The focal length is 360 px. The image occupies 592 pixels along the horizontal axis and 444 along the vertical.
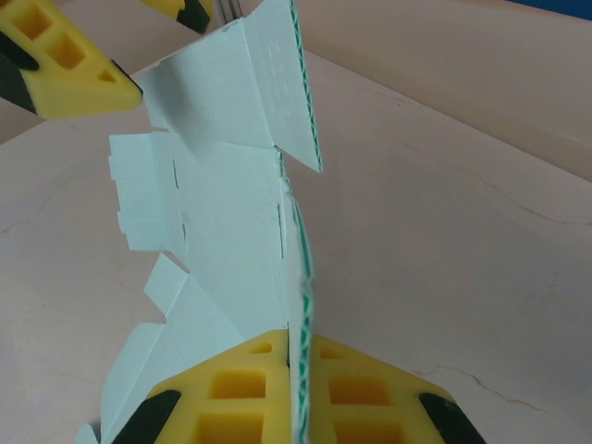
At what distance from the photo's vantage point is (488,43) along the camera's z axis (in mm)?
358

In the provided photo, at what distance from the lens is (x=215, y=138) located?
155 mm

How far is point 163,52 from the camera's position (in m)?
0.68

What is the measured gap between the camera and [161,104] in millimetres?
216

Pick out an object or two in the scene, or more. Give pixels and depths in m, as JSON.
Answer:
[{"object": "card", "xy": [231, 222], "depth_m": 0.168}]

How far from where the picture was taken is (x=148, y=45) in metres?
0.66

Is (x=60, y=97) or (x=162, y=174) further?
(x=162, y=174)

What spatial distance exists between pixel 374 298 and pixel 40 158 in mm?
501

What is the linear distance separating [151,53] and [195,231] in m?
0.58

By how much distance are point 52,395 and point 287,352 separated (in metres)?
0.33

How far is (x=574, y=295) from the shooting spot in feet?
0.94

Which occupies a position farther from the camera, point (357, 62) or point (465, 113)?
point (357, 62)

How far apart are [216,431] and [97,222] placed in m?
0.42

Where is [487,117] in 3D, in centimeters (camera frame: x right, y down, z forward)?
(21.7, -11.7, 40.7)

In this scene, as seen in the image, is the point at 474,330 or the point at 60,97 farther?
the point at 474,330

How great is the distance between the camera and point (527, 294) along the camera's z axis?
29.3 cm

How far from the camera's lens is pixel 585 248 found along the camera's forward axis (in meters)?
0.31

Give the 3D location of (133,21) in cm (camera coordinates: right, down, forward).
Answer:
(-27.9, -34.8, 62.5)
